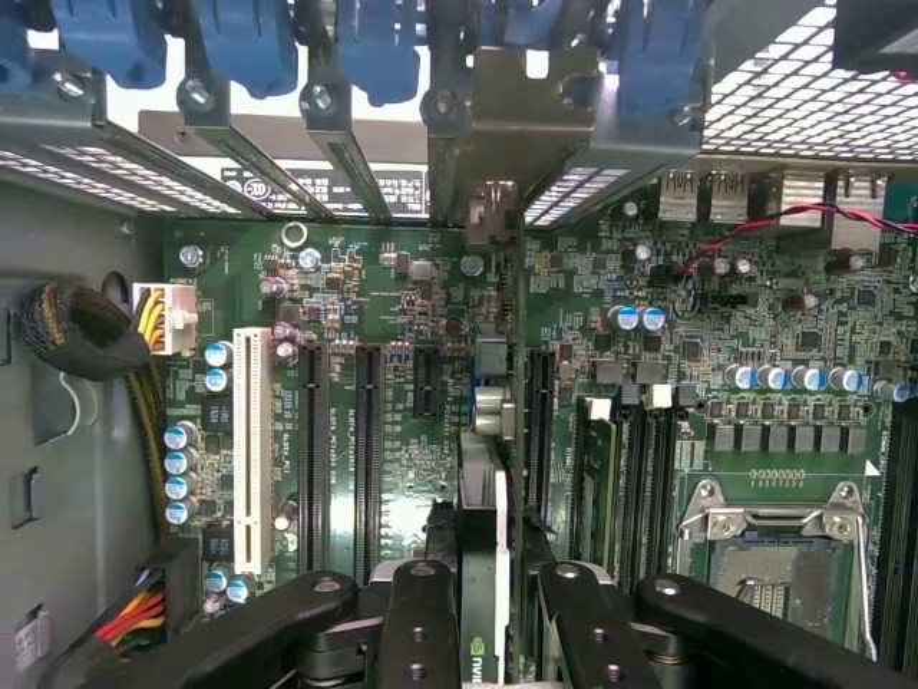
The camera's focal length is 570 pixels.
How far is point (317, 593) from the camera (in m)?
0.094
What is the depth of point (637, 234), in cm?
20.7
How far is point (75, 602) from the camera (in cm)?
16.8
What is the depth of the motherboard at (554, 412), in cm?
21.7
